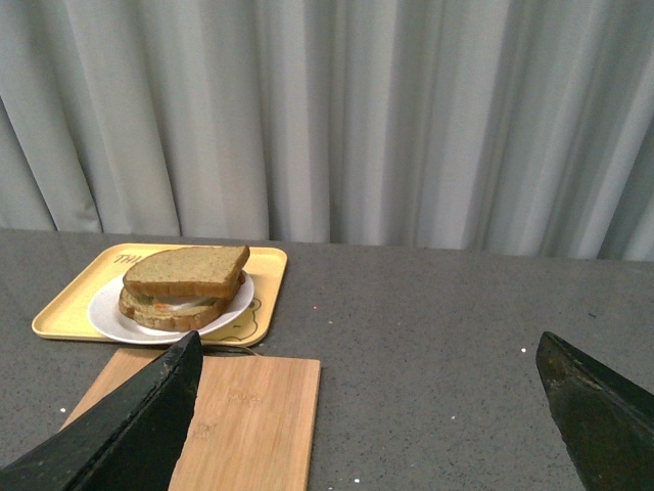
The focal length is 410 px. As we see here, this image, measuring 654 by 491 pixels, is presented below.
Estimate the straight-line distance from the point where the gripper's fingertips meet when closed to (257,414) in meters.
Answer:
0.330

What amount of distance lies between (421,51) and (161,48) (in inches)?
15.12

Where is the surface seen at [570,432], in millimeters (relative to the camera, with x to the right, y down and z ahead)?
(53, 39, 87)

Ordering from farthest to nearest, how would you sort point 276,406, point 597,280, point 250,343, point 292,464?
point 597,280, point 250,343, point 276,406, point 292,464

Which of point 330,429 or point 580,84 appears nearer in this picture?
point 330,429

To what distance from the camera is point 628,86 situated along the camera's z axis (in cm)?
57.7

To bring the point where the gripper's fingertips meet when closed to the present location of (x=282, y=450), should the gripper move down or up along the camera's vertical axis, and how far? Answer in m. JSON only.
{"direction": "down", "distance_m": 0.153}

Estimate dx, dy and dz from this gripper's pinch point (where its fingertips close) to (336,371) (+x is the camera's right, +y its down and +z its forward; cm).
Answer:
(0.3, 11.6, 36.5)

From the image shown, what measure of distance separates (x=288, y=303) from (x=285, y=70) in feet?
1.120

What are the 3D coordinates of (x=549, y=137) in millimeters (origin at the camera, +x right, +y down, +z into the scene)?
(336, -171, 613)

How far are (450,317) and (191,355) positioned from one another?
49.9cm

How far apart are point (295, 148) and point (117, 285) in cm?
33.4

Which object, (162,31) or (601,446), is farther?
(162,31)

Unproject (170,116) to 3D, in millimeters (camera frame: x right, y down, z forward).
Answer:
(-251, -214, 646)

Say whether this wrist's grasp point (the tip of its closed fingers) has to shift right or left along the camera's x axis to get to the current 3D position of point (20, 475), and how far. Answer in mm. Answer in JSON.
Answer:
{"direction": "left", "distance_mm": 52}

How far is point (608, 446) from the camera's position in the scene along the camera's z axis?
3.04 inches

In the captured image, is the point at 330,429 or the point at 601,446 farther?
the point at 330,429

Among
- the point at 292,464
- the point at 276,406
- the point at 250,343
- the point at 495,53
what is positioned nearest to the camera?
the point at 292,464

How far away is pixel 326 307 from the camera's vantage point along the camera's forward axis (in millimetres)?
567

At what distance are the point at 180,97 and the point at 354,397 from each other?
1.651 ft

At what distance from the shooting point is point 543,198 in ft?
2.170

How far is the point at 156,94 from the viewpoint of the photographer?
632mm

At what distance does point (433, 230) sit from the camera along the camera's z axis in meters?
0.726

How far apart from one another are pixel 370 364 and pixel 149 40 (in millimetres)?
553

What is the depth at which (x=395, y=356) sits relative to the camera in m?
0.486

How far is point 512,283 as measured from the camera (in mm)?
618

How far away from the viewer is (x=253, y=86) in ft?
2.035
